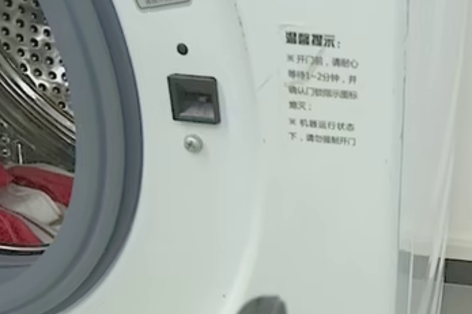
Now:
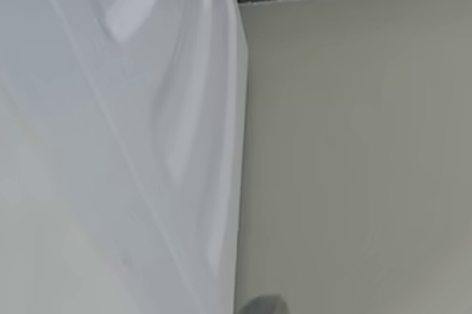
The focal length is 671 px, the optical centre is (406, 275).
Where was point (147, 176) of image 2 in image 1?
out of view
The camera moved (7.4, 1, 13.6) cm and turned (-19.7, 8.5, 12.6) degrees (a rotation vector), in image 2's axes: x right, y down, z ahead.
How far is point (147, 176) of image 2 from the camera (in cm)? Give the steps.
In image 1: out of view, so can't triangulate
Estimated depth ≈ 36.6 cm
